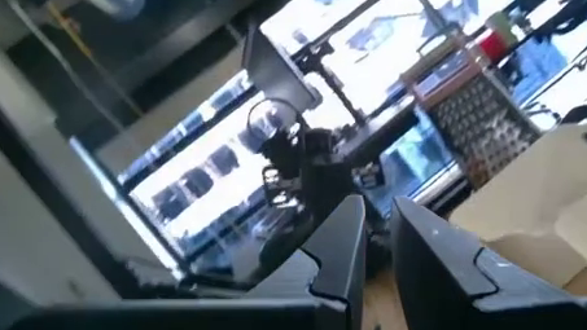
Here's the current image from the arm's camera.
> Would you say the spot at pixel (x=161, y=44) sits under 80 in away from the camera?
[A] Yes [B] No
[B]
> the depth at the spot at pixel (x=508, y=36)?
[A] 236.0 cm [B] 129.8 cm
[A]
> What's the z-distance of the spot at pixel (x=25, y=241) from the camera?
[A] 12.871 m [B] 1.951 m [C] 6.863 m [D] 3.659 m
[D]
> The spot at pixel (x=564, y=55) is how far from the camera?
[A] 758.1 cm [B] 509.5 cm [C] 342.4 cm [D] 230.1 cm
[C]
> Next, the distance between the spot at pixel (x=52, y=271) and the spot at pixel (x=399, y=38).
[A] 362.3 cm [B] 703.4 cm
[A]
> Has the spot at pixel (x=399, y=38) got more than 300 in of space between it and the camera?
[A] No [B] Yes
[A]
